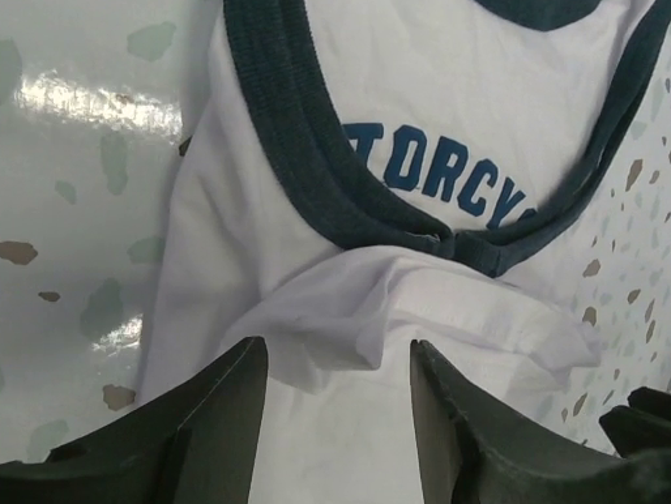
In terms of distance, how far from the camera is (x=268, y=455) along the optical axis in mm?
199

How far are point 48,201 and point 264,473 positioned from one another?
126 mm

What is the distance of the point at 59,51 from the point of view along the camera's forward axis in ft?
0.45

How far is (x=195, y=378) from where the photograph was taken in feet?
0.36

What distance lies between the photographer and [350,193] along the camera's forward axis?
0.20 metres

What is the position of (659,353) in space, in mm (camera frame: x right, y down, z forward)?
(289, 90, 431)

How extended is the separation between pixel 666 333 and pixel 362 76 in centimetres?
39.3

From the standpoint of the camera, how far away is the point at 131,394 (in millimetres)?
170

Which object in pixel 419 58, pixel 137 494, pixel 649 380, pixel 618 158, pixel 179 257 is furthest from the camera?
pixel 649 380

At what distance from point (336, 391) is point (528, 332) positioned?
0.09m

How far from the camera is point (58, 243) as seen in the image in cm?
14.8

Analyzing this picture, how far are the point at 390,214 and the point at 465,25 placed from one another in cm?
8.8

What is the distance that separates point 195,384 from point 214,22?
111mm

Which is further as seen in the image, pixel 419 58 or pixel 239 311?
pixel 419 58

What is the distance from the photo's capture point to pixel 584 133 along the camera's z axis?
0.933 ft

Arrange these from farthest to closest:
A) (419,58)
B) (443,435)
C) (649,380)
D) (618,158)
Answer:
(649,380) → (618,158) → (419,58) → (443,435)

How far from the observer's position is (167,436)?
0.262ft

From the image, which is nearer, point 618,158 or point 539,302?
point 539,302

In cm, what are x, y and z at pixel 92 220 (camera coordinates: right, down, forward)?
(-7.1, -0.9, 15.2)

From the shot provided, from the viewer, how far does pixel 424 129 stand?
0.706 ft

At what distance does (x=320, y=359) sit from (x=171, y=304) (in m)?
0.05

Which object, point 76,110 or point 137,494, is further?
point 76,110

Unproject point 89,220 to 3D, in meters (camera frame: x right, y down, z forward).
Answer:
(-0.071, -0.009, 0.151)
